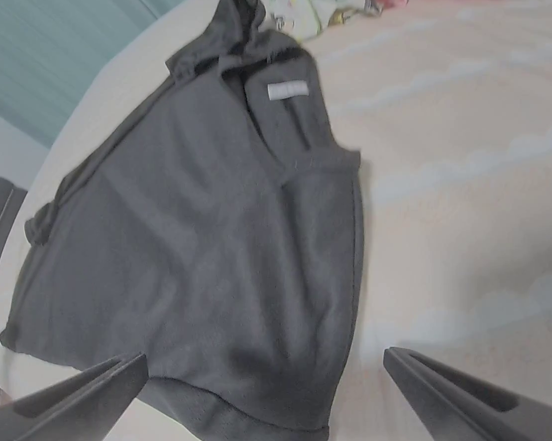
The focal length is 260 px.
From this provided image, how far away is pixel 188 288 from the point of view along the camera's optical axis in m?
0.163

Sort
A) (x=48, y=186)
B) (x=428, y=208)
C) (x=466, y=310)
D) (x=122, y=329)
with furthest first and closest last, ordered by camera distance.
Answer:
(x=48, y=186) > (x=122, y=329) > (x=428, y=208) > (x=466, y=310)

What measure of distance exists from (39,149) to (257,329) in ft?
9.078

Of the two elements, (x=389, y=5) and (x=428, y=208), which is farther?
(x=389, y=5)

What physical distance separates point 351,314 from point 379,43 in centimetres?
22.3

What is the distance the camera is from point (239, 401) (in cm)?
11.1

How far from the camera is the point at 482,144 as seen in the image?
0.404 ft

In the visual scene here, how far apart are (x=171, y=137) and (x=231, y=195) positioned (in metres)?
0.140

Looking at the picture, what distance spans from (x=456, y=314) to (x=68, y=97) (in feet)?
7.983

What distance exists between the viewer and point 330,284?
12.0cm

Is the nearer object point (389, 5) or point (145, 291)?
point (145, 291)

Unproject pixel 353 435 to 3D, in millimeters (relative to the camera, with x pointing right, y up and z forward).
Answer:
(37, -97, 93)

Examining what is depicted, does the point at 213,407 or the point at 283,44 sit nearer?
the point at 213,407

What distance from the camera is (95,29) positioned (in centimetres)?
114.6

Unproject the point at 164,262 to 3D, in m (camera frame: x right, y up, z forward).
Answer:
(-0.085, -0.032, 0.185)

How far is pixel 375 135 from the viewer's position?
0.516ft

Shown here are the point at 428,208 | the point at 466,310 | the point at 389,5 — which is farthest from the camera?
the point at 389,5

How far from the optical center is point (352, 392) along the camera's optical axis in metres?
0.103

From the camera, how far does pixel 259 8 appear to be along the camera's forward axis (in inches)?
10.49

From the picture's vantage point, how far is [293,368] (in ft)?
0.360

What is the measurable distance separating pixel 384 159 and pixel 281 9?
255 millimetres

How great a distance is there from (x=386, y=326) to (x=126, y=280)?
200mm

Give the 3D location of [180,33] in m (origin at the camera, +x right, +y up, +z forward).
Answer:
(-0.225, 0.458, 0.521)
